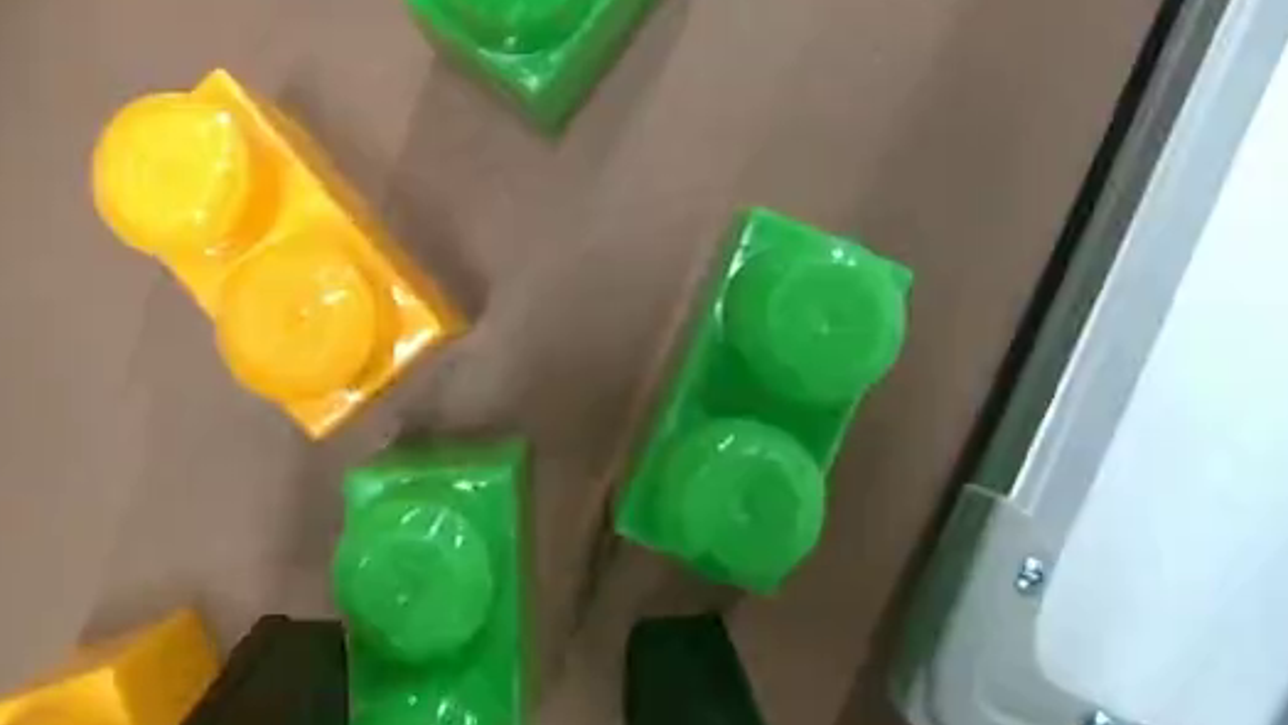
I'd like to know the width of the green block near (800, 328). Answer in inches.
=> about 1.2 in
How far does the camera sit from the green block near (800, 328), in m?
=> about 0.146 m
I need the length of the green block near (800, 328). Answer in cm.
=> about 5.6 cm
